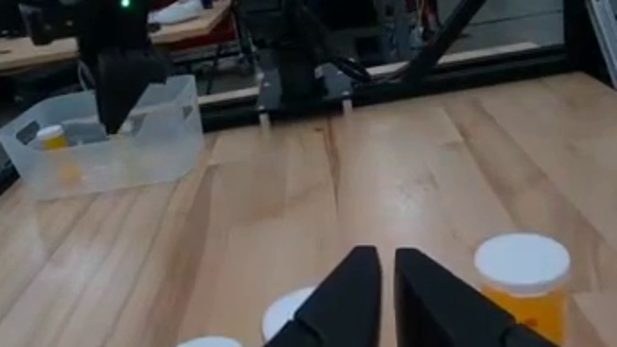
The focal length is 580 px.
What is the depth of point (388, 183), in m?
0.538
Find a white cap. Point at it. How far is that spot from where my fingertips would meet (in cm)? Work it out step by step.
Where the fingertips would meet: at (396, 280), depth ≈ 11.0 cm
White cap: at (523, 262), depth ≈ 28.7 cm
Forward = object depth - fingertip depth = 28.7 - 11.0 = 17.7 cm
Right of the fingertips ≈ 7.9 cm
Down from the fingertips ≈ 2.2 cm
Straight-line distance = √(forward² + right² + down²) = √(17.7² + 7.9² + 2.2²) = 19.5 cm
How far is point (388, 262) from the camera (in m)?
0.420
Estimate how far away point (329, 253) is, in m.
0.442
